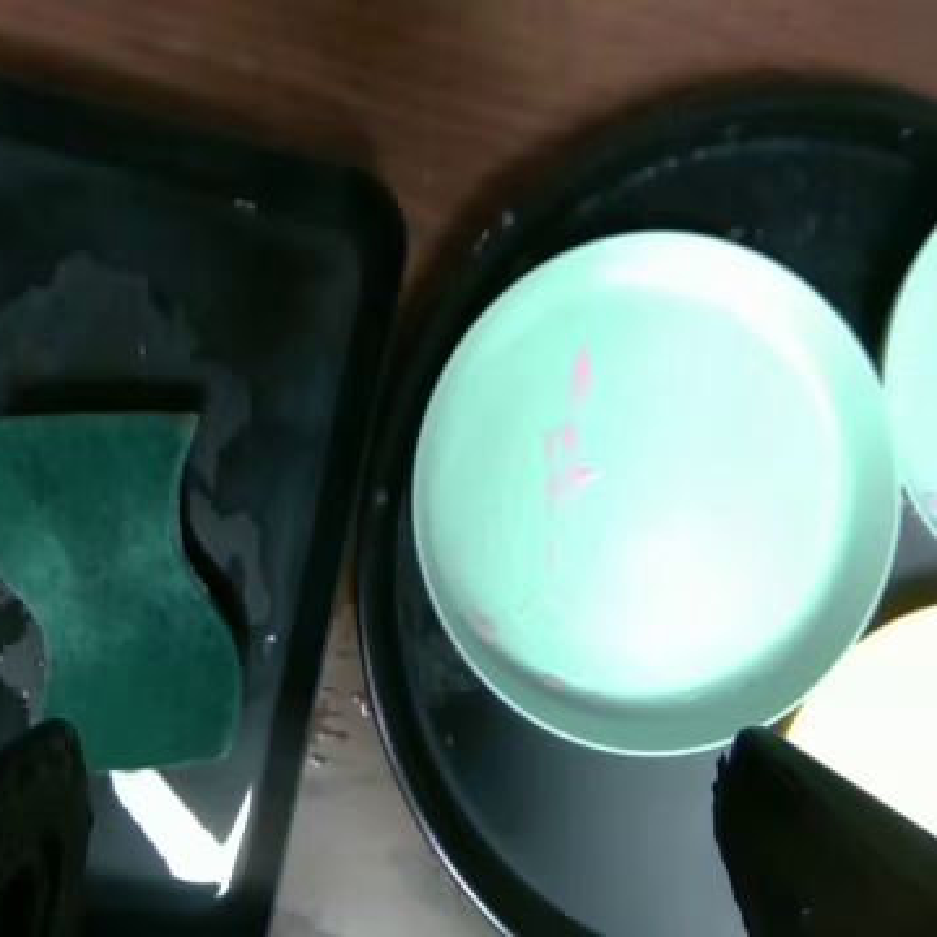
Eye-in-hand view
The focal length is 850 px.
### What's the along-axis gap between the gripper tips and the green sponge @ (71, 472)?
16.2 centimeters

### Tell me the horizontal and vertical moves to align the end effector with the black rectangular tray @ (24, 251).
12.9 centimeters left and 1.3 centimeters up

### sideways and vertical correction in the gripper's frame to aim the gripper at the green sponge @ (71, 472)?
10.2 centimeters left and 4.3 centimeters down

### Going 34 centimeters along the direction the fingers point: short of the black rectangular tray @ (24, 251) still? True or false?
false

